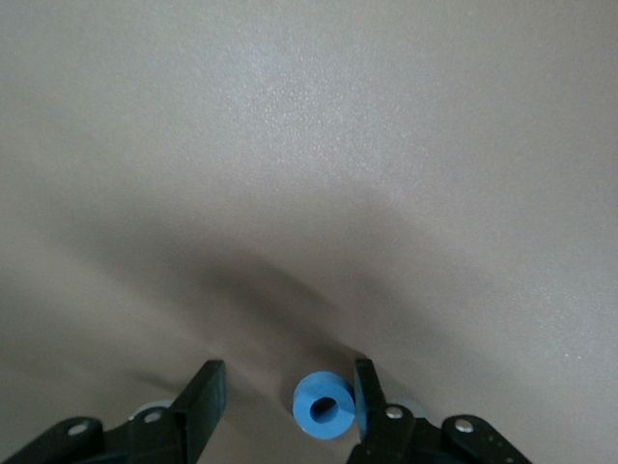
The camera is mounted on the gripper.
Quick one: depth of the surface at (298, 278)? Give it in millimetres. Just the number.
142

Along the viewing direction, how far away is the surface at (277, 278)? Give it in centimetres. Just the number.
14.2

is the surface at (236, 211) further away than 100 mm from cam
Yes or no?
Yes.

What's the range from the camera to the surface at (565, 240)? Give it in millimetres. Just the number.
140

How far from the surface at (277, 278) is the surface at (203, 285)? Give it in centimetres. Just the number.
2.8

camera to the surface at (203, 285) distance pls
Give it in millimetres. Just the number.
142

